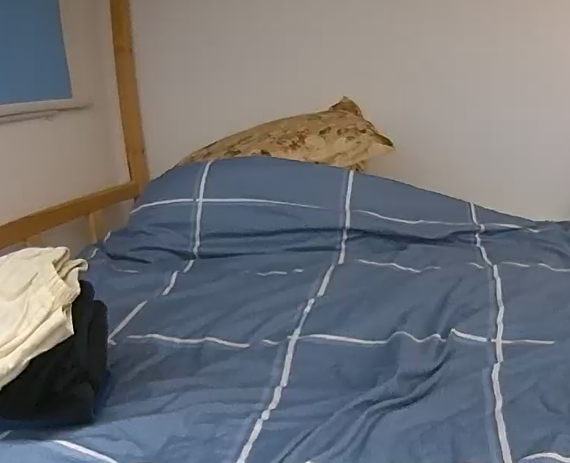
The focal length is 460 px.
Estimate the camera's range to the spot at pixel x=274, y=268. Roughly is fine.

93 cm or so.

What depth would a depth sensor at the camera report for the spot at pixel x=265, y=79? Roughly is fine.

Maybe 145 cm.

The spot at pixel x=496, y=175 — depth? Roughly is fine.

Approximately 127 cm.

